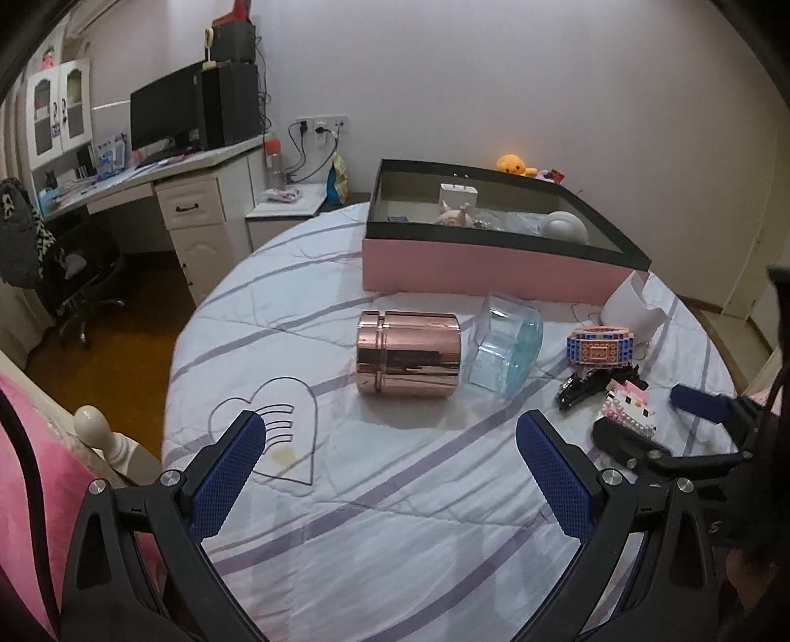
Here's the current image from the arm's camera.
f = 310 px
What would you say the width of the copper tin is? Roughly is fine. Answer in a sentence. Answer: The copper tin is roughly 5 centimetres across.
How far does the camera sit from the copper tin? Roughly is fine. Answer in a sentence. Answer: The z-distance from the camera to the copper tin is 14 centimetres.
